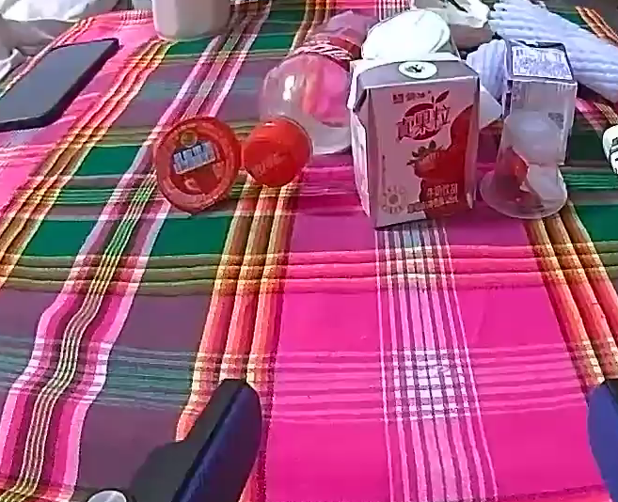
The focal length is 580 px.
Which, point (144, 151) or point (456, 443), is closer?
point (456, 443)

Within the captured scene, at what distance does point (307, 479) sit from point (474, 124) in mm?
162

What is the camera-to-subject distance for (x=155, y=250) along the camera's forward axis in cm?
26.7

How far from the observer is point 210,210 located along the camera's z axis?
0.950ft

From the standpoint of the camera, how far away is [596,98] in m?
0.36

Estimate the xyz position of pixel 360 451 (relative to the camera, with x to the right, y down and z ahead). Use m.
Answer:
(0.015, 0.064, 0.176)

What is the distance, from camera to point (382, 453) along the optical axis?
0.574 ft

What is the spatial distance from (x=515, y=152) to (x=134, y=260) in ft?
0.61

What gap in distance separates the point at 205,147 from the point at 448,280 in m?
0.14

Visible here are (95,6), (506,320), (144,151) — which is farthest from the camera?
(95,6)

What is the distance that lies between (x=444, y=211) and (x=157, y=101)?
23.6cm

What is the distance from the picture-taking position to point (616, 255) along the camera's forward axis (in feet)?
0.78

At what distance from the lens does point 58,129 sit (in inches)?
14.90

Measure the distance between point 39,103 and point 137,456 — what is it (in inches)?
13.01

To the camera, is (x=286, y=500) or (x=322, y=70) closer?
(x=286, y=500)

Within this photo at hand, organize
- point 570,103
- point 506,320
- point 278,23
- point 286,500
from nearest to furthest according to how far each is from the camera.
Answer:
point 286,500 < point 506,320 < point 570,103 < point 278,23

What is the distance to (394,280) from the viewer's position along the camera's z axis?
23.8 centimetres

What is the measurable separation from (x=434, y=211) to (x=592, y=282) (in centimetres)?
8.1

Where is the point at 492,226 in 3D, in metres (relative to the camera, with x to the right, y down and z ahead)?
(0.085, -0.011, 0.260)

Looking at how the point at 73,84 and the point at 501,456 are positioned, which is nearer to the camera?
the point at 501,456

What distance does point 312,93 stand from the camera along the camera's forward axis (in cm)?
28.4

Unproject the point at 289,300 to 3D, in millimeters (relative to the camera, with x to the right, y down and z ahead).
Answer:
(-8, 20, 234)

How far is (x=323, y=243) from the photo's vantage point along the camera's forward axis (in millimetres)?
261
